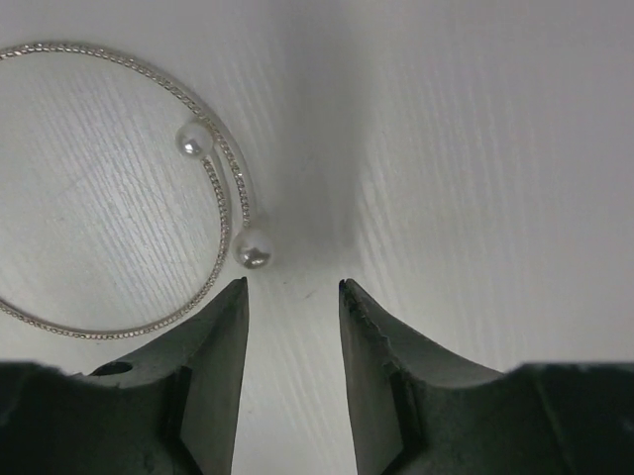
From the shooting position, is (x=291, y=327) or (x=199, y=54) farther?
(x=291, y=327)

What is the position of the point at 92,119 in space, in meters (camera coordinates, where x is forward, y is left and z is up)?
(0.134, 0.072, 0.038)

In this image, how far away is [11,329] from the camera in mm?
163

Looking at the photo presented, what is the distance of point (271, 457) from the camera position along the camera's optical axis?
20.6 cm

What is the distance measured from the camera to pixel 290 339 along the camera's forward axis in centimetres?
17.7

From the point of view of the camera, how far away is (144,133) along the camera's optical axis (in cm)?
13.7

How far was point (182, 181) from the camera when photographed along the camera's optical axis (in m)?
0.145

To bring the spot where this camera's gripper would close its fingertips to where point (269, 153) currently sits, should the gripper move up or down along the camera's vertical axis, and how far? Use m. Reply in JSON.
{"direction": "up", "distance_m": 0.046}

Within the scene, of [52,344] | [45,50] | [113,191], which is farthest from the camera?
[52,344]

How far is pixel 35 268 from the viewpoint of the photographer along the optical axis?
0.153 m

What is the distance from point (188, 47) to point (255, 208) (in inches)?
2.19

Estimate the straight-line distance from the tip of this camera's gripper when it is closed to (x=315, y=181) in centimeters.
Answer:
3.8

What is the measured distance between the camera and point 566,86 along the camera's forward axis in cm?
14.4

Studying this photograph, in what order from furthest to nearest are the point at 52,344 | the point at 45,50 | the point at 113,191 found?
the point at 52,344
the point at 113,191
the point at 45,50

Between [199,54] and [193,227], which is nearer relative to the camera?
[199,54]

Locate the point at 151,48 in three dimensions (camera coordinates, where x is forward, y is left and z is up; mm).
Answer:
(127, 50, 57)

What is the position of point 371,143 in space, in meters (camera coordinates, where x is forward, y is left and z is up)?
(0.146, -0.018, 0.032)

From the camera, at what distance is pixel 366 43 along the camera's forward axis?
0.435 ft

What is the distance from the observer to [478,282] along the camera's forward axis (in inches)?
6.83

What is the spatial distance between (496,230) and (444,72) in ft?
0.205

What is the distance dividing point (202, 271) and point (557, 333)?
152 mm

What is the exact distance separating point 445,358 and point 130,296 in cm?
12.6

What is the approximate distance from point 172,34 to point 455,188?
10.6 cm

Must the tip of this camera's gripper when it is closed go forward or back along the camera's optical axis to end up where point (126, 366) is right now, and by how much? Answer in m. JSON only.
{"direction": "back", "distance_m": 0.077}

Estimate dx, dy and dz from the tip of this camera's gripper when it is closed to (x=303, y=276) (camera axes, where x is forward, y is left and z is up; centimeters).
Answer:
(1.6, -0.3, 0.2)

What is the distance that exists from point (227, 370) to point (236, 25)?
0.099 metres

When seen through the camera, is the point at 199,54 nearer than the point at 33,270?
Yes
